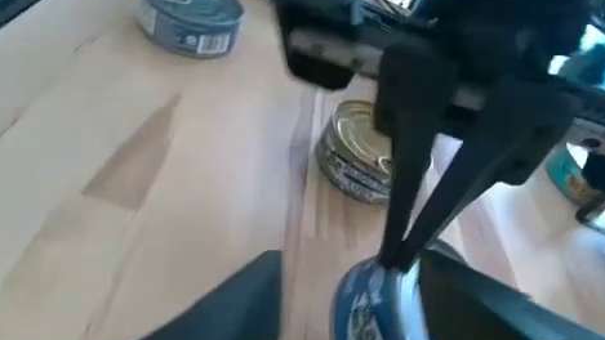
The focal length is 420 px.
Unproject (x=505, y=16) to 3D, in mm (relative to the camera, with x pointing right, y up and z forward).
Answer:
(76, 58, 157)

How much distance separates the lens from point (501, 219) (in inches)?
14.25

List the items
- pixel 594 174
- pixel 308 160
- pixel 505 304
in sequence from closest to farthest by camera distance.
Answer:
pixel 505 304, pixel 594 174, pixel 308 160

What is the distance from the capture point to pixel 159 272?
21.0 centimetres

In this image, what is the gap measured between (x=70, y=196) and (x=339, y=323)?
0.16 m

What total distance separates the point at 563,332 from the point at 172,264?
18.9 cm

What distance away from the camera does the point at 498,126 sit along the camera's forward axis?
0.485 ft

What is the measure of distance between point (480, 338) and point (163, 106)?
0.897 ft

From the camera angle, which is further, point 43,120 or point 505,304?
point 43,120

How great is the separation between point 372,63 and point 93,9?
27.2 centimetres

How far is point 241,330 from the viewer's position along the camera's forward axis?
6.6 centimetres

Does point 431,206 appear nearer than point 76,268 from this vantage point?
Yes

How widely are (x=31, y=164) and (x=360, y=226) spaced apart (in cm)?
19.9

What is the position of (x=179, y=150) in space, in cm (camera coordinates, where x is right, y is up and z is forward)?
(-7.9, 1.3, 27.5)

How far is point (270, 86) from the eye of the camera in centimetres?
37.1

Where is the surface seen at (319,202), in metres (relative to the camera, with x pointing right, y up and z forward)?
(0.012, -0.023, 0.290)

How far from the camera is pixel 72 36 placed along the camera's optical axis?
31.6 cm

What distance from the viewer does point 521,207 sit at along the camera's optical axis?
388mm

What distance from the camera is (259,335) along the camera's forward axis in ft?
0.26

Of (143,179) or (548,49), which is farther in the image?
(143,179)

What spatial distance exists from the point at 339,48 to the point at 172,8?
20.2cm

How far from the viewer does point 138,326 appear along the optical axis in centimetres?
18.7

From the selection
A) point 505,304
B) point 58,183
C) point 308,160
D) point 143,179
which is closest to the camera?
point 505,304
